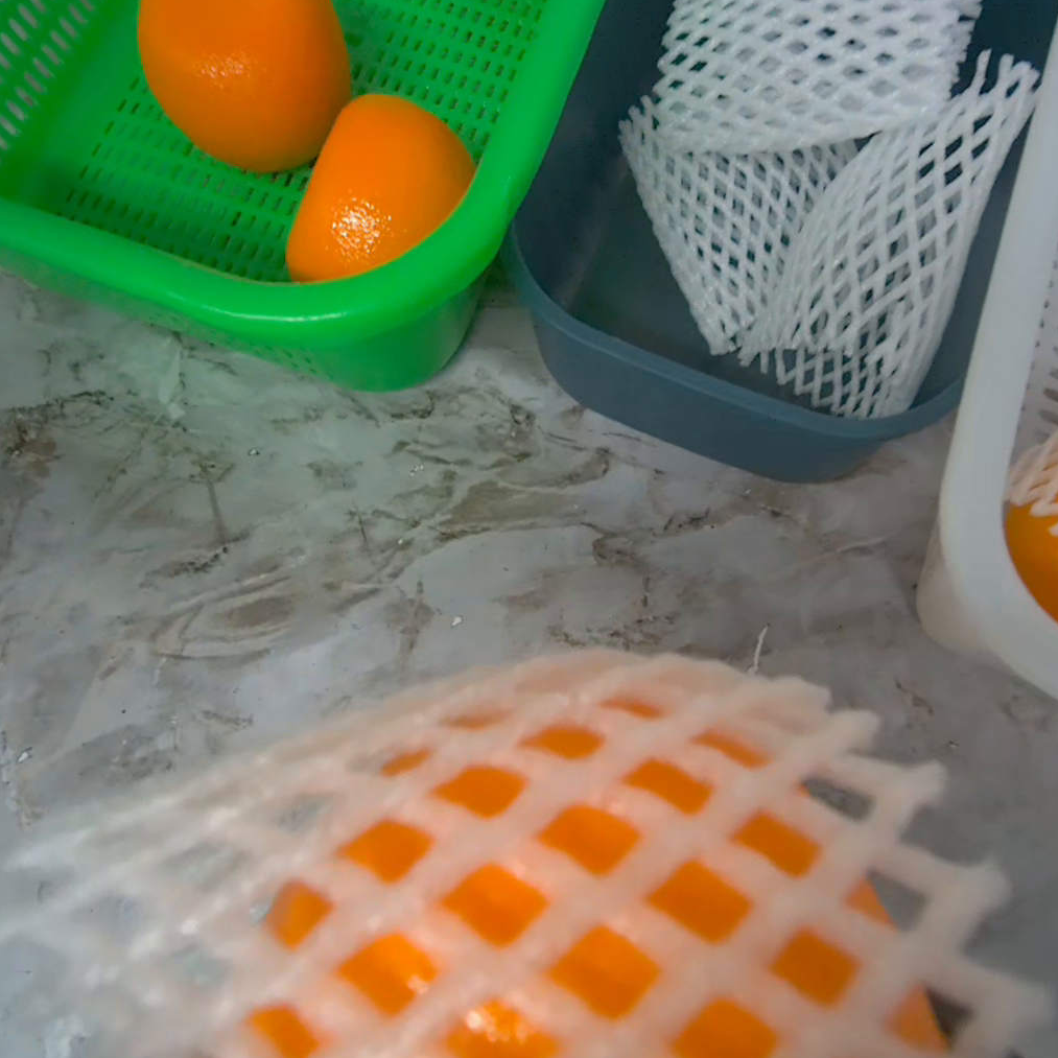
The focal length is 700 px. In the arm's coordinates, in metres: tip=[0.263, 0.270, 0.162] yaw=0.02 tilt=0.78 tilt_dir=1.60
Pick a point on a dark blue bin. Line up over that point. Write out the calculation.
Dark blue bin: pixel (632, 363)
Where the gripper would land: (594, 894)
Gap right in the picture ≈ 0.011 m
Gap up in the picture ≈ 0.144 m
Picture right, in the arm's axes = (cos(yaw), sin(yaw)) = (cos(0.02), sin(0.02)) = (1.000, 0.020)
Picture up, in the arm's axes = (-sin(yaw), cos(yaw)) = (-0.020, 1.000)
Move = gap right * picture right + gap up * picture up = 0.011 * (1.000, 0.020) + 0.144 * (-0.020, 1.000) = (0.008, 0.144) m
New position = tip + move = (0.263, 0.270) + (0.008, 0.144) = (0.271, 0.414) m
Distance to move = sqrt(0.008^2 + 0.144^2) = 0.144 m
Lined up to begin with (within 0.02 m)? 0.144 >= 0.02, so no
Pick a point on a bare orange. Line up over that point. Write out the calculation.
Bare orange: pixel (241, 32)
Where the gripper would land: (594, 894)
Gap right in the picture ≈ -0.128 m
Gap up in the picture ≈ 0.273 m
Picture right, in the arm's axes = (cos(yaw), sin(yaw)) = (cos(0.02), sin(0.02)) = (1.000, 0.020)
Picture up, in the arm's axes = (-sin(yaw), cos(yaw)) = (-0.020, 1.000)
Move = gap right * picture right + gap up * picture up = -0.128 * (1.000, 0.020) + 0.273 * (-0.020, 1.000) = (-0.133, 0.270) m
New position = tip + move = (0.263, 0.270) + (-0.133, 0.270) = (0.130, 0.540) m
Distance to move = sqrt((-0.133)^2 + 0.270^2) = 0.301 m
Lined up to begin with (within 0.02 m)? 0.301 >= 0.02, so no
